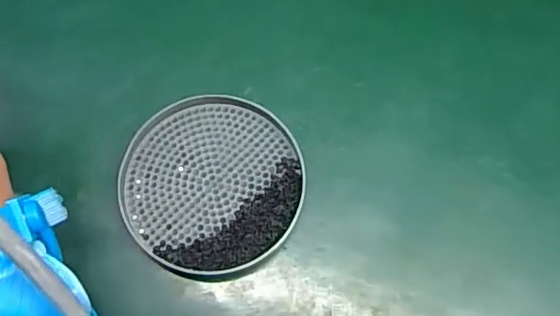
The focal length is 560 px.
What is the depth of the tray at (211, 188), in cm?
35.4
